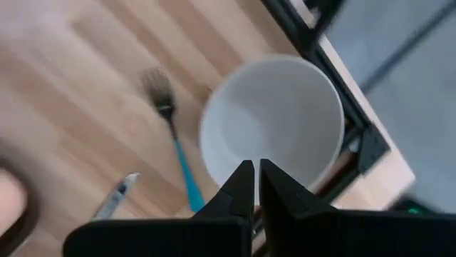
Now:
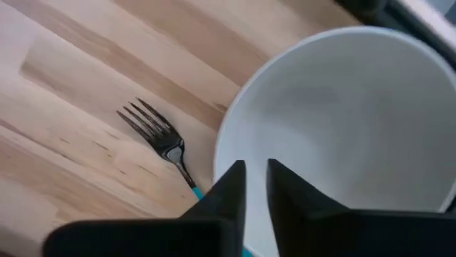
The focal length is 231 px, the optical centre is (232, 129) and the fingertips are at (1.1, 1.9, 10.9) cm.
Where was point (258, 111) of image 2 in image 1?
[232, 99]
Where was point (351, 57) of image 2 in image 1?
[290, 73]
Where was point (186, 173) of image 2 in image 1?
[172, 130]
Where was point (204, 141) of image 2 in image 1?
[191, 110]
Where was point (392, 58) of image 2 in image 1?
[310, 79]
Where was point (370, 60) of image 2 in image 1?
[299, 78]
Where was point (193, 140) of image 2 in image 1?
[183, 107]
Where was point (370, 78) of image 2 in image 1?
[299, 89]
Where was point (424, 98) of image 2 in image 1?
[323, 105]
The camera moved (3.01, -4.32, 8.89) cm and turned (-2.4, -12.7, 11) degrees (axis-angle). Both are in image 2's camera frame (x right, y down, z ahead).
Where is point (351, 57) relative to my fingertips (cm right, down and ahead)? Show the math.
Match in image 1: (290, 73)
Lens distortion: small
With the camera's turn undone = (290, 73) rotated by (2.4, 12.7, -11) degrees = (335, 41)
Parallax in x = 335 − 351 = -16 px
Pixels from centre = 335 − 232 = 103 px
Depth = (focal length × move right − pixels from centre × move ahead) ÷ parallax = (231 × 3.01 − 103 × 8.89) ÷ (-16) = (695.31 − 915.67) ÷ (-16) = -220.36 ÷ (-16) = 13.8 cm
Right of the camera = (x − centre x) × depth ÷ focal length = (351 − 232) × 13.8 ÷ 231 = 7.1 cm
Down from the camera = (y − centre y) × depth ÷ focal length = (57 − 129) × 13.8 ÷ 231 = -4.3 cm
Offset = (right, down, depth) − fingertips = (7.1, -4.3, 13.8) − (1.1, 1.9, 10.9) = (6.0, -6.2, 2.9) cm
Between the fingers? no
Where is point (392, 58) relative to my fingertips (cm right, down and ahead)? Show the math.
Match in image 1: (310, 79)
Lens distortion: small
With the camera's turn undone = (310, 79) rotated by (2.4, 12.7, -11) degrees = (360, 42)
Parallax in x = 360 − 392 = -32 px
Pixels from centre = 360 − 232 = 128 px
Depth = (focal length × move right − pixels from centre × move ahead) ÷ parallax = (231 × 3.01 − 128 × 8.89) ÷ (-32) = (695.31 − 1137.92) ÷ (-32) = -442.61 ÷ (-32) = 13.8 cm
Right of the camera = (x − centre x) × depth ÷ focal length = (392 − 232) × 13.8 ÷ 231 = 9.6 cm
Down from the camera = (y − centre y) × depth ÷ focal length = (58 − 129) × 13.8 ÷ 231 = -4.2 cm
Offset = (right, down, depth) − fingertips = (9.6, -4.2, 13.8) − (1.1, 1.9, 10.9) = (8.5, -6.1, 2.9) cm
Between the fingers? no
